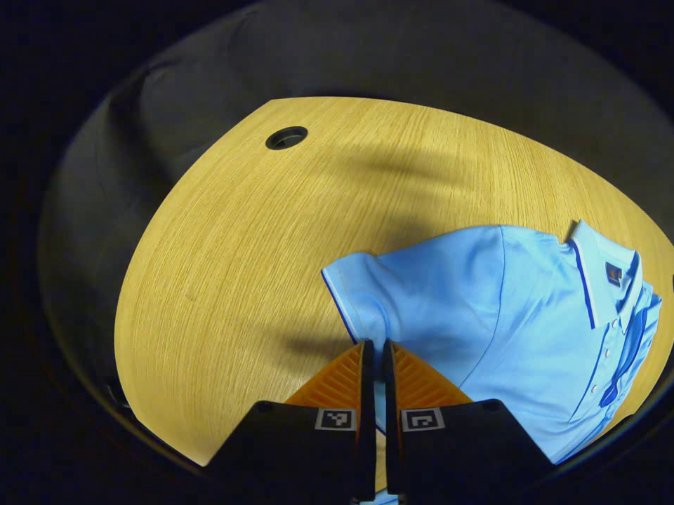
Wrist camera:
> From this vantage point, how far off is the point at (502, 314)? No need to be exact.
The camera is 0.12 m from the point at (502, 314).
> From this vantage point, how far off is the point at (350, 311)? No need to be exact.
The camera is 0.14 m from the point at (350, 311).
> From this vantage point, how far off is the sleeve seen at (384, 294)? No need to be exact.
The camera is 0.15 m from the sleeve seen at (384, 294).
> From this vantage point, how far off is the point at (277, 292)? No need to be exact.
The camera is 0.16 m from the point at (277, 292).
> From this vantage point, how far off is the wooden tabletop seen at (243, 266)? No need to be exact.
The camera is 0.18 m from the wooden tabletop seen at (243, 266).
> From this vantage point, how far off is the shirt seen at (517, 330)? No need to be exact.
The camera is 0.11 m from the shirt seen at (517, 330).
